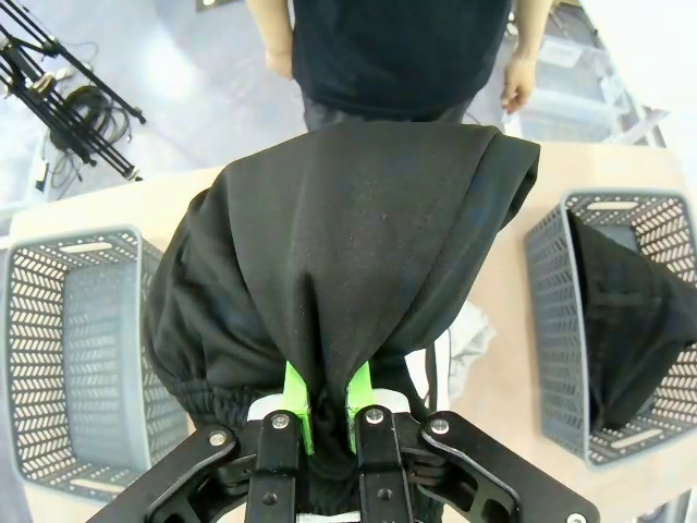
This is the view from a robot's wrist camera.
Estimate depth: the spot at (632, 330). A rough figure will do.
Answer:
13 inches
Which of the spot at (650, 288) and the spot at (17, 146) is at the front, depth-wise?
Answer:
the spot at (650, 288)
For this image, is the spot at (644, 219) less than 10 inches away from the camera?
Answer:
no
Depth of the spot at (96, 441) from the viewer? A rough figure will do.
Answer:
17 inches
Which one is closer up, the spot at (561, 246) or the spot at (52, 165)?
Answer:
the spot at (561, 246)
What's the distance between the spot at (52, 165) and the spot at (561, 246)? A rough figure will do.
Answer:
81 inches
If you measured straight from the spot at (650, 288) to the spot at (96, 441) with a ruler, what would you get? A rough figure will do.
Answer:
28 inches
